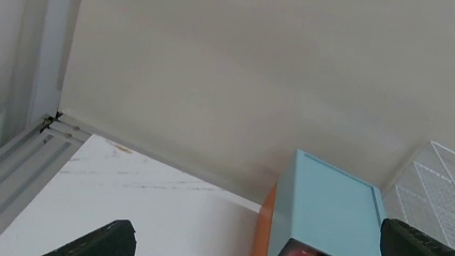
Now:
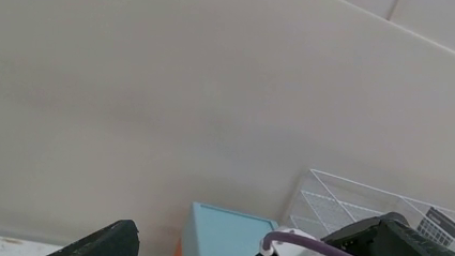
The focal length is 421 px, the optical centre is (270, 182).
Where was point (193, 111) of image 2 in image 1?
[318, 53]
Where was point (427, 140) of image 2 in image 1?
out of view
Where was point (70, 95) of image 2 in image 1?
[198, 15]
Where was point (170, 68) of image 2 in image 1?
[304, 1]
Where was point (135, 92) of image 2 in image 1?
[262, 22]
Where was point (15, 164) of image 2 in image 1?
[137, 76]
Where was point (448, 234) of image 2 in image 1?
out of view
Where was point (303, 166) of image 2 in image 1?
[423, 136]
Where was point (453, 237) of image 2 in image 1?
out of view
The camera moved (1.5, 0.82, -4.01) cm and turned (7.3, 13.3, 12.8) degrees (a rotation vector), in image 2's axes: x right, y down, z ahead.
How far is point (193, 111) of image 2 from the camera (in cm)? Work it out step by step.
Same point in image 1: (318, 53)
Lens distortion: small
Corrected for the turn = (318, 53) rotated by (-7.3, -13.3, -12.8) degrees = (197, 112)
Disparity in x = 197 - 193 = 4 px, too small to triangulate
Depth ≈ 71.5 cm
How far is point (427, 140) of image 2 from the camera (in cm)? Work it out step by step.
Same point in image 1: out of view, so can't triangulate
Depth ≈ 85.3 cm
